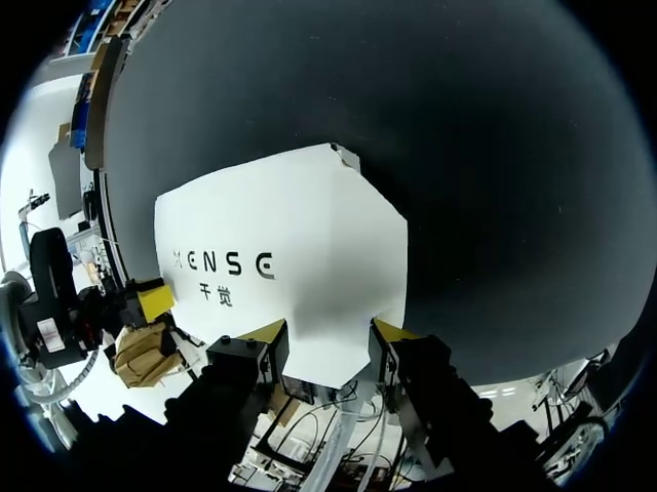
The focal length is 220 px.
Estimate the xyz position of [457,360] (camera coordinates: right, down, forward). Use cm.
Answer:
(10.8, 9.7, 14.2)

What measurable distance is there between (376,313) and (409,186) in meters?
0.077

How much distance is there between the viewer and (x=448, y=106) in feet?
0.311

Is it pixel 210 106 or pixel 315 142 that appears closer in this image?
pixel 315 142

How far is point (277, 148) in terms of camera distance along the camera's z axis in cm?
14.4

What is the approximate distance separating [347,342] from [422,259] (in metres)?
0.071

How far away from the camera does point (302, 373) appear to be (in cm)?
14.5

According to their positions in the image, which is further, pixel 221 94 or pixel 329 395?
pixel 329 395

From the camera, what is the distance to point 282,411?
1.008 meters

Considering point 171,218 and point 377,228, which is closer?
point 377,228

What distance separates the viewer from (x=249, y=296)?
5.71 inches

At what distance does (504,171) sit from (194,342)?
2.905 meters

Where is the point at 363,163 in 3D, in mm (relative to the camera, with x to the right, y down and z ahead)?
(21, -52, 126)

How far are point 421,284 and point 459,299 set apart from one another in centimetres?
3.1

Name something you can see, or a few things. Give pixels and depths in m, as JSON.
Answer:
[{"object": "lid", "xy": [278, 247], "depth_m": 0.127}]

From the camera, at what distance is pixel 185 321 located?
0.199 meters

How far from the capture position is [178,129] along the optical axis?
7.03 inches

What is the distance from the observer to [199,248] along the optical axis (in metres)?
0.158
